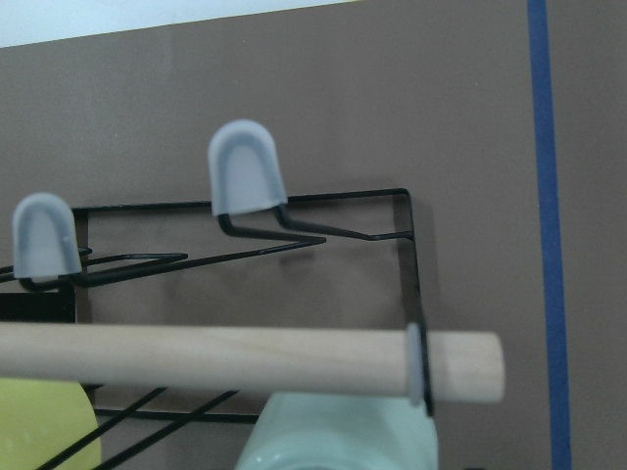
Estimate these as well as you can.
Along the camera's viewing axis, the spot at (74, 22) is 0.331 m out.
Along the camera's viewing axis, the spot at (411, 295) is 0.266 m out.
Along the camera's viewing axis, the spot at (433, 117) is 0.271 m out.
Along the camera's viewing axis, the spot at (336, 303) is 0.273 m out.
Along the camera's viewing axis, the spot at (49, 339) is 0.109 m out.
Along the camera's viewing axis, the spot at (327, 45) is 0.287 m out.
